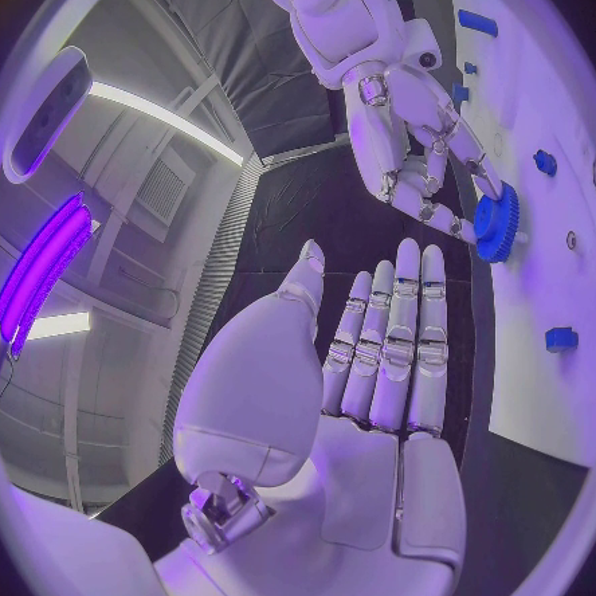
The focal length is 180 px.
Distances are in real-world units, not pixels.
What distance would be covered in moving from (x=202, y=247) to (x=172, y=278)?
1.381 ft

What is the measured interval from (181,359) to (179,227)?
115.3 cm

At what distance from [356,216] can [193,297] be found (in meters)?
1.363

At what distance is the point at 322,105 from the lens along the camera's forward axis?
897 millimetres

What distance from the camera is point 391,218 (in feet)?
2.361

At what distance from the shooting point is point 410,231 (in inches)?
25.92

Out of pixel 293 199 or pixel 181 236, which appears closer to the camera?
pixel 293 199

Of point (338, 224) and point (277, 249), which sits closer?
point (338, 224)

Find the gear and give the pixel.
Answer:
(495, 223)

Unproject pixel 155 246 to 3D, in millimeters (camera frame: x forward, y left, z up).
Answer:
(1568, 1503, 450)

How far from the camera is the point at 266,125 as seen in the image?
1081 mm

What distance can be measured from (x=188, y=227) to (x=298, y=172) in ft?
4.401

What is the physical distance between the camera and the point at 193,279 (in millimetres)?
1509

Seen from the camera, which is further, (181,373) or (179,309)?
(179,309)

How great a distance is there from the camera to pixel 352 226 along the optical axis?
2.664ft

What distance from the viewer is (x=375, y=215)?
764mm

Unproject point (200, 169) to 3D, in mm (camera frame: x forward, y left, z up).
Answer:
(1891, 1204, 1278)

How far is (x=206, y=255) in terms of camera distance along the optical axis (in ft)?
5.040
